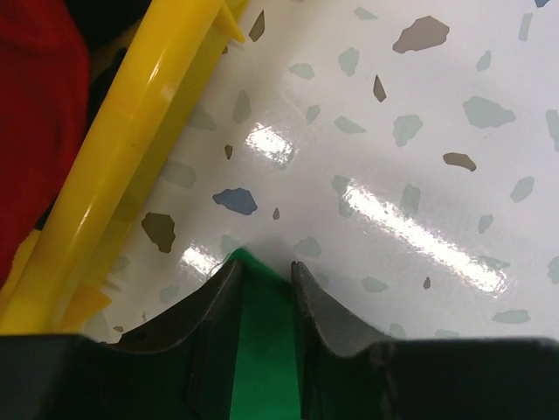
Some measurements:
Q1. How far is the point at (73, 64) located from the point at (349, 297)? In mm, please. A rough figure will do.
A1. 130 mm

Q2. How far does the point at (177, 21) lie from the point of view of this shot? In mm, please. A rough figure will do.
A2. 85 mm

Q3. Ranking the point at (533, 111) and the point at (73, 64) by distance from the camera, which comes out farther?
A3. The point at (533, 111)

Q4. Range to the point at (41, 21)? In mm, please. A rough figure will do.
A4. 78 mm

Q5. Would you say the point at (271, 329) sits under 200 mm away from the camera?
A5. Yes

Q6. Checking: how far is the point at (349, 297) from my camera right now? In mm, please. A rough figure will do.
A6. 151 mm

